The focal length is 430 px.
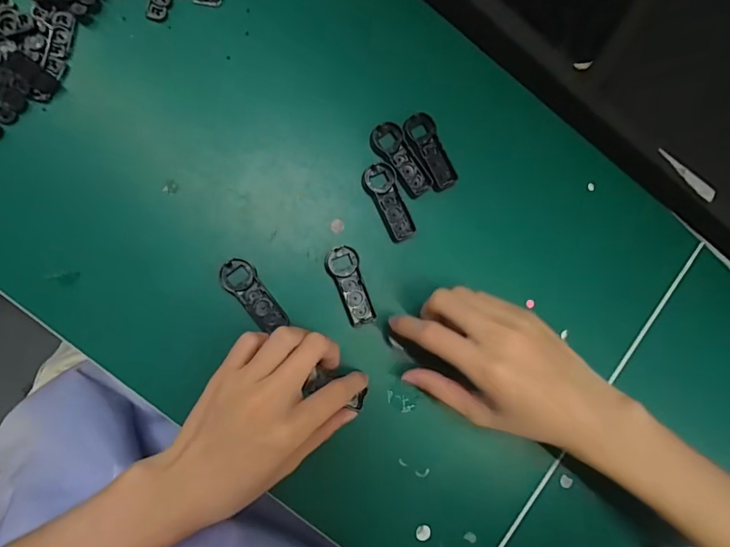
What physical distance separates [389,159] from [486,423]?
7.21 inches

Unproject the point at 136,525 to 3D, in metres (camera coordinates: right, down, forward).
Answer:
(-0.120, 0.132, 0.223)

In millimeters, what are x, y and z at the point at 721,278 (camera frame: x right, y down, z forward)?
(298, 4, 355)

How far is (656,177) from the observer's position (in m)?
0.316

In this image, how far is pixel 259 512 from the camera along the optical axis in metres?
0.263

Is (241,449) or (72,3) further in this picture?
(72,3)

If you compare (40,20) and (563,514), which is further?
(563,514)

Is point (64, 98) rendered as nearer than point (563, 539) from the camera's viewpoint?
Yes

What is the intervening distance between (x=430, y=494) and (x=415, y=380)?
88 millimetres

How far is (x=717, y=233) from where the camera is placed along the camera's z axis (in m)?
0.329

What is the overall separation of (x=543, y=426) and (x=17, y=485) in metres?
0.384

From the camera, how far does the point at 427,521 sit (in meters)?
0.294

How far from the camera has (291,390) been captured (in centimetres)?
23.6

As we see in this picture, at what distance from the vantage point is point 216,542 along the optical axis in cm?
23.0

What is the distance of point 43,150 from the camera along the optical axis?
266 mm

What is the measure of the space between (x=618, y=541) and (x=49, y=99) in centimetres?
49.4

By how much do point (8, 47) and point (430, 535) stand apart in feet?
1.342

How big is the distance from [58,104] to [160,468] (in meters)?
0.227

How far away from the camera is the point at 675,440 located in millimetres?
251

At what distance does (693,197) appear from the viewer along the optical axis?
314 mm

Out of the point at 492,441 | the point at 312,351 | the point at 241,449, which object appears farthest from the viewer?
the point at 492,441

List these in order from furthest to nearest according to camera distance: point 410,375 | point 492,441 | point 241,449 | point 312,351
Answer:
point 492,441
point 410,375
point 312,351
point 241,449

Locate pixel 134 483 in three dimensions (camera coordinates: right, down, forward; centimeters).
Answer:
(-12.6, 11.5, 23.2)
